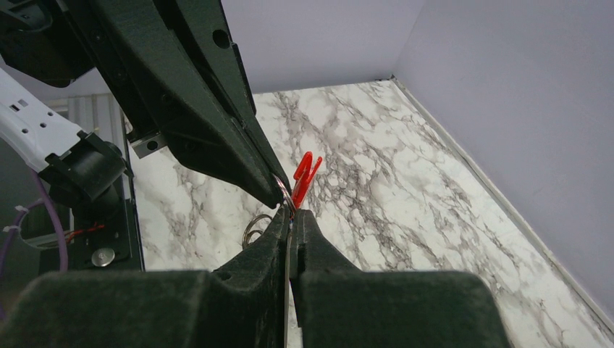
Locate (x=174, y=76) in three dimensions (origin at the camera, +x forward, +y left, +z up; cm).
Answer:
(13.6, 5.9, 4.3)

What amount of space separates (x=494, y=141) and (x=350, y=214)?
39.9 cm

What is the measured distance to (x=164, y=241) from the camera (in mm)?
495

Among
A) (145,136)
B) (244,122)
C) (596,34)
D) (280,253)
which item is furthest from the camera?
(596,34)

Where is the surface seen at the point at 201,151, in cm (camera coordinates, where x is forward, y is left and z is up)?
(17.3, 5.9, 1.4)

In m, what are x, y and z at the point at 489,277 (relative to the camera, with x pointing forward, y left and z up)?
(0.572, -0.332, -0.186)

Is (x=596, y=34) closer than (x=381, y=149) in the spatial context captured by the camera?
Yes

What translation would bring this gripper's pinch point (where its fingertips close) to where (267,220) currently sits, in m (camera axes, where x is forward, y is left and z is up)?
(0.406, 0.067, -0.060)

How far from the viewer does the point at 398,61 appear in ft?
3.075

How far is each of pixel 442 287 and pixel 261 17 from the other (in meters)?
0.732

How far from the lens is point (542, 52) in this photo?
1.945ft

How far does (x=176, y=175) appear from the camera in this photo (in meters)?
0.574

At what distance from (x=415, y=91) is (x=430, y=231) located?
0.463 meters

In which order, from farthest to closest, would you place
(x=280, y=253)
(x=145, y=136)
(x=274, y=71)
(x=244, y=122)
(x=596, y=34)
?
(x=274, y=71) → (x=596, y=34) → (x=145, y=136) → (x=244, y=122) → (x=280, y=253)

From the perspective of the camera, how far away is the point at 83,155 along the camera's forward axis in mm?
396

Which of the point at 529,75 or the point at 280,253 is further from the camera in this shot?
the point at 529,75

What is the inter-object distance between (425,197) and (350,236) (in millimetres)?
205

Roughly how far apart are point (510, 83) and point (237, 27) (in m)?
0.590

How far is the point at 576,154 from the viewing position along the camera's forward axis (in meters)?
0.577

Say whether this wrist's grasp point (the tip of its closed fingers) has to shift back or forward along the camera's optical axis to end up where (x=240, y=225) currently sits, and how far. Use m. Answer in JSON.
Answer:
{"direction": "forward", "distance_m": 0.389}

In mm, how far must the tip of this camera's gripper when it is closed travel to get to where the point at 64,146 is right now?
381

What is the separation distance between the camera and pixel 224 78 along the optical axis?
14.6cm

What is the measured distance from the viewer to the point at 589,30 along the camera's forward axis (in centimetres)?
52.5

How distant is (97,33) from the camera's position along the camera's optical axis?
137mm

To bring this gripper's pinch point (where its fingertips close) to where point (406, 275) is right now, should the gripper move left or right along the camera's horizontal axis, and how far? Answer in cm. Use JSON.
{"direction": "right", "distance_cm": 1.8}

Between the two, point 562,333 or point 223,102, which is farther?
point 562,333

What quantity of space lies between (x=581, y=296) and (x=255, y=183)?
0.735m
